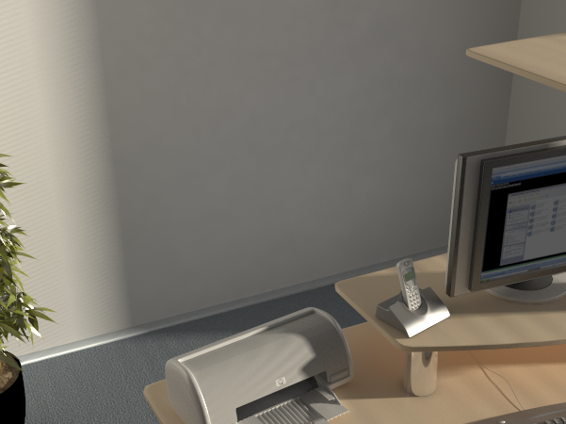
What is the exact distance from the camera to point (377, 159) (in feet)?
12.6

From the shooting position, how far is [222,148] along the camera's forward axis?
3.47m

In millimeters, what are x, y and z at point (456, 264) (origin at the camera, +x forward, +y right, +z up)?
(2065, 420, -128)

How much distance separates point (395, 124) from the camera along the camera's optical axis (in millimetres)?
3820

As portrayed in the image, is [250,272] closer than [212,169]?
No

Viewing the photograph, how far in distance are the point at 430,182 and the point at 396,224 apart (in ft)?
0.84

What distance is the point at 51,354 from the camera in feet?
11.3

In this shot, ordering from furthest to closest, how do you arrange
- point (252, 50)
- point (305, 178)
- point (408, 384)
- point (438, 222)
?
point (438, 222)
point (305, 178)
point (252, 50)
point (408, 384)

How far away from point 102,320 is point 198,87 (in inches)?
42.5

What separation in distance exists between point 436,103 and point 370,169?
0.42 meters

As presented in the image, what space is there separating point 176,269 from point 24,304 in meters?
0.90

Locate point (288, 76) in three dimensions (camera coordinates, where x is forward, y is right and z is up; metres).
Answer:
(3.48, 0.02, 0.56)

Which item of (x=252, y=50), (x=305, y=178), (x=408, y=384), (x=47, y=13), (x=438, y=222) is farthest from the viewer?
(x=438, y=222)

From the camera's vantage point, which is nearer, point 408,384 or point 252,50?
point 408,384

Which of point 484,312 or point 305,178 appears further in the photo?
point 305,178

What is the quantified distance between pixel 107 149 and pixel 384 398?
1663mm

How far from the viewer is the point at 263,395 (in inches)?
76.7

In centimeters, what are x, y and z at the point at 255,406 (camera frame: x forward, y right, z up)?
(200, -7, -47)

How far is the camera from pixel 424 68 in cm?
377

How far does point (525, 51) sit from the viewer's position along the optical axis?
2110 millimetres

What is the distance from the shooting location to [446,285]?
2.11m

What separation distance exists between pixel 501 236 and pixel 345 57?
168 centimetres

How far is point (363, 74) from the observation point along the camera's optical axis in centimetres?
364
